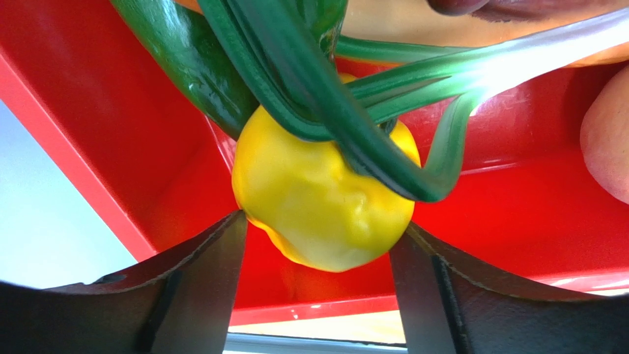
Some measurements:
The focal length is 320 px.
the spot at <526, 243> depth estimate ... 14 cm
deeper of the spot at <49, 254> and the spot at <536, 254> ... the spot at <49, 254>
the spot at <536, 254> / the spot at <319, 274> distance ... 10 cm
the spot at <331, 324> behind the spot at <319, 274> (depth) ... 14 cm
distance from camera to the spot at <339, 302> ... 14 cm
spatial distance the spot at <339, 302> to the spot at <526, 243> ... 9 cm
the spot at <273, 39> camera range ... 7 cm
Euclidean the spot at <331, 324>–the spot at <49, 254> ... 25 cm
